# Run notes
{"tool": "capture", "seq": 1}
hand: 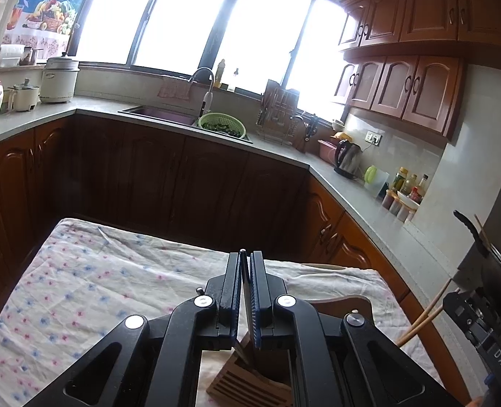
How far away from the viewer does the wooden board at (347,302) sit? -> 16 centimeters
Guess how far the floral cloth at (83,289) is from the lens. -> 24 centimeters
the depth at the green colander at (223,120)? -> 140 centimeters
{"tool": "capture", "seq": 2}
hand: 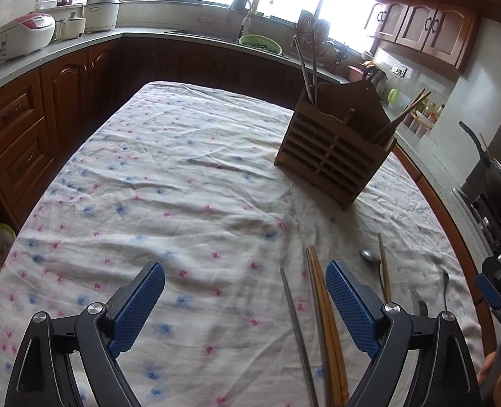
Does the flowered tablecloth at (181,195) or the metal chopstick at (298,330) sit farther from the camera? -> the flowered tablecloth
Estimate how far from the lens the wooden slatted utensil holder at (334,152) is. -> 30 centimeters
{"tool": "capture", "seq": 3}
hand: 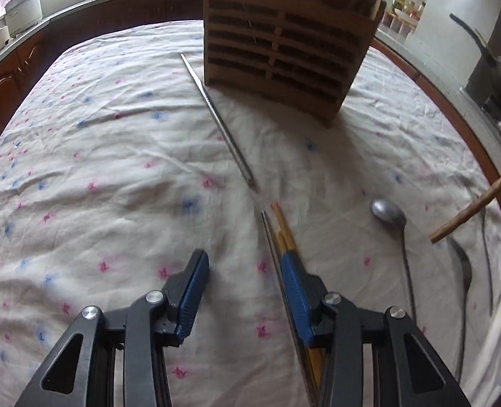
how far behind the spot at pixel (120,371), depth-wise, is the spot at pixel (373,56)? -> 30 centimeters
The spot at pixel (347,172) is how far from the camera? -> 17 centimeters
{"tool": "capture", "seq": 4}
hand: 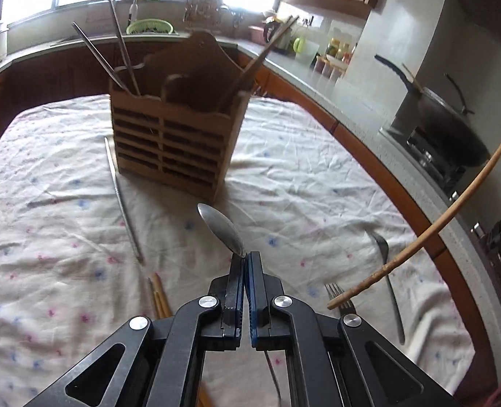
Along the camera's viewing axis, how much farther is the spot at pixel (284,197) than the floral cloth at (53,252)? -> 15 centimeters
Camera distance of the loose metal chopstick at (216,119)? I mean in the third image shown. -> 18 centimeters
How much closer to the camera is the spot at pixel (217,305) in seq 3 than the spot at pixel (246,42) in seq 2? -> 119 centimeters
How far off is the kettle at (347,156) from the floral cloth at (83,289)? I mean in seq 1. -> 145 centimeters
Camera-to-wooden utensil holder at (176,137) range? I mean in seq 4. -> 21 centimeters
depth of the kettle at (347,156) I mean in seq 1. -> 133 centimeters
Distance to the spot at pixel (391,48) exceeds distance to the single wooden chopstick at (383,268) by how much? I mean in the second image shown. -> 104 centimeters
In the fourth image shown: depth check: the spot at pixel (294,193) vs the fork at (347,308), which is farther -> the spot at pixel (294,193)
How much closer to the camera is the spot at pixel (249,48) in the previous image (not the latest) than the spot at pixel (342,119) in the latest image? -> 40 centimeters
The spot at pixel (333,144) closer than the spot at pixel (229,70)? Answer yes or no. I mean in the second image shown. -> yes
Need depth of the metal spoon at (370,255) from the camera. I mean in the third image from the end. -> 27 centimeters
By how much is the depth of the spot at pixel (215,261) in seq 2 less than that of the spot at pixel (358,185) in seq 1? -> 104 centimeters
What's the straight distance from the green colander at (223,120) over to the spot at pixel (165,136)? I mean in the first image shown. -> 46 centimeters
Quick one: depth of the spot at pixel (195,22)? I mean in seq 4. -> 114 centimeters
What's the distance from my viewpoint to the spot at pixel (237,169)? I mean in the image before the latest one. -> 16 centimeters
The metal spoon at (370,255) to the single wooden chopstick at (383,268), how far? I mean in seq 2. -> 3 centimeters
